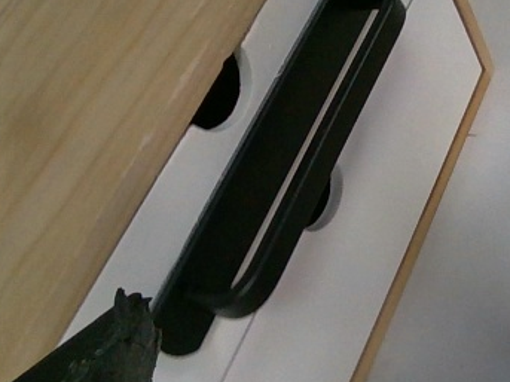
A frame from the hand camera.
Is the gripper lined up with the drawer @ (312, 0) to within 0.011 m? True or false? False
Robot, how far forward along the tool axis is the drawer @ (312, 0) from your fingertips, in metres? Around 0.20 m to go.
